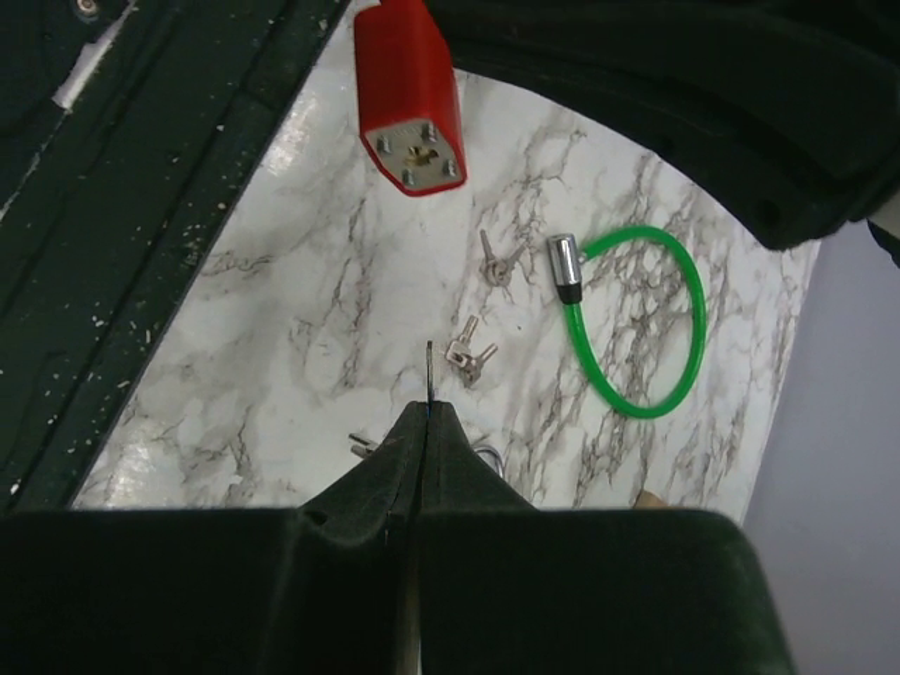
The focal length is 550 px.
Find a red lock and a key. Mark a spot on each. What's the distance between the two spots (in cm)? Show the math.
Red lock: at (411, 127), depth ≈ 11.4 cm
Key: at (457, 355), depth ≈ 41.8 cm
Offset across the image ≈ 5.6 cm
Depth offset = 41.8 - 11.4 = 30.4 cm
Straight-line distance = √(offset across the image² + depth offset²) = √(5.6² + 30.4²) = 30.9 cm
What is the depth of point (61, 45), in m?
0.263
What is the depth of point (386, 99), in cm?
11.2
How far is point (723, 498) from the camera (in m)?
0.675
